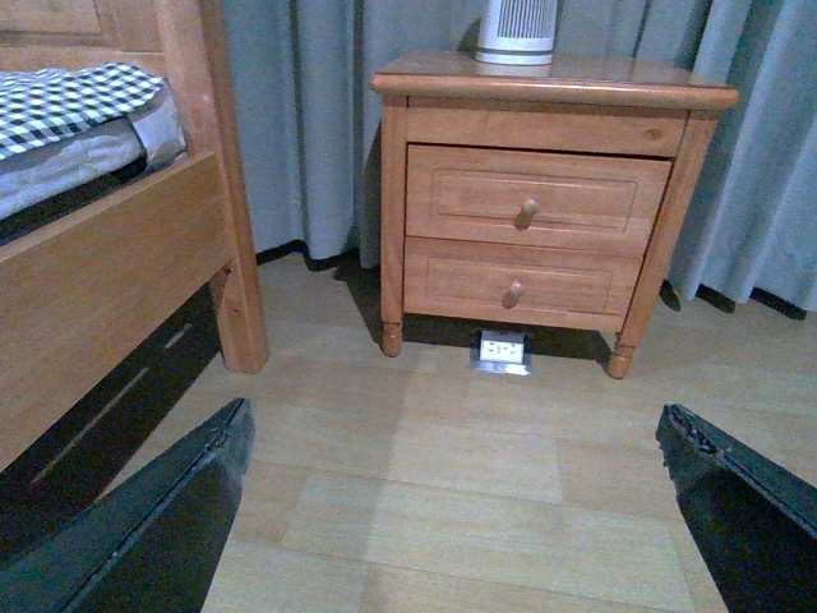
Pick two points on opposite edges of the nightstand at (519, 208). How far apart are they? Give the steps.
Actual size ≈ 44.4 cm
Endpoints: (382, 195), (682, 224)
Apparent size = √((682 − 382)² + (224 − 195)²) = 301 px
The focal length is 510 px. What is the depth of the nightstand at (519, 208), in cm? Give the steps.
Distance from the camera = focal length × actual size / apparent size = 510 × 44.4 / 301 = 75.2 cm
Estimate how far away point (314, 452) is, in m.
0.752
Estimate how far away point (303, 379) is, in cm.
89.5
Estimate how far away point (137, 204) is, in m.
0.532
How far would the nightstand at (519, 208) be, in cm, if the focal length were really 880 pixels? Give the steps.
Distance from the camera = focal length × actual size / apparent size = 880 × 44.4 / 301 = 129.8 cm
